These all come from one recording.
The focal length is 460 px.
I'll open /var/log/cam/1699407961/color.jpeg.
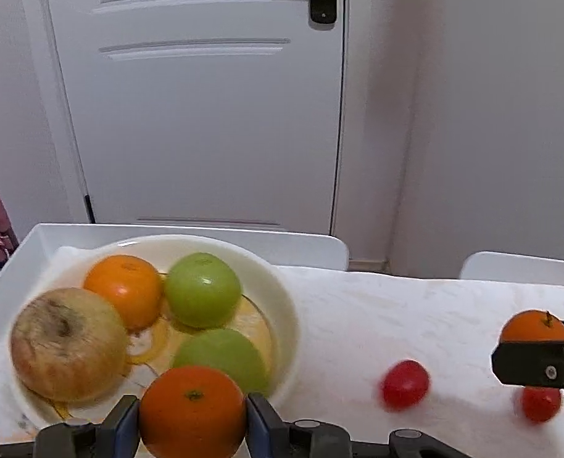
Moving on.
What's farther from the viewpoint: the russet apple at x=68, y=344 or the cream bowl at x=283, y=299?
The cream bowl
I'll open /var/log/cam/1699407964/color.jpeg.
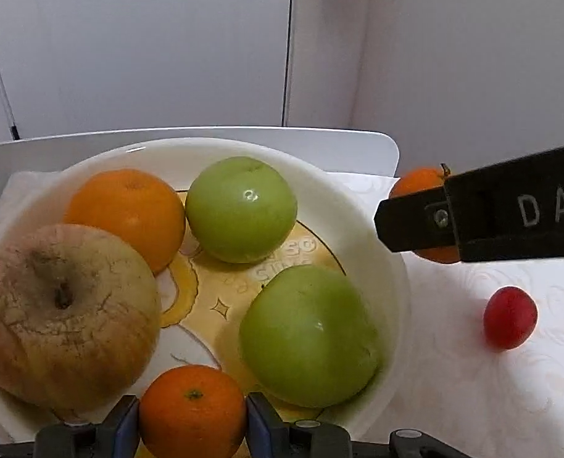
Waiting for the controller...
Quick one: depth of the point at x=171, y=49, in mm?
~1078 mm
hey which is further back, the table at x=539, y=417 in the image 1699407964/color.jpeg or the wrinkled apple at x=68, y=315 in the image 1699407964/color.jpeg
The table
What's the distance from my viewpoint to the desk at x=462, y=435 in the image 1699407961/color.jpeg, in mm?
~264 mm
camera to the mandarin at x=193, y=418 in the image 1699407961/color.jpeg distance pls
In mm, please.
~121 mm
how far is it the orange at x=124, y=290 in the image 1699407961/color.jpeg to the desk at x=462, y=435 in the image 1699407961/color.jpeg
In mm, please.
~247 mm
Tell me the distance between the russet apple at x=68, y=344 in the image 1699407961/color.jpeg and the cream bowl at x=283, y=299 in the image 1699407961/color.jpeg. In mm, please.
~151 mm
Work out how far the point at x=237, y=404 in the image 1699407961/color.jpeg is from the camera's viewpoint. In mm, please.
~131 mm
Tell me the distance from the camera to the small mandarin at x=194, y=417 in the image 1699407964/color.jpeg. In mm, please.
~121 mm
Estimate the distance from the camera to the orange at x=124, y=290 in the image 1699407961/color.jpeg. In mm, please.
~293 mm
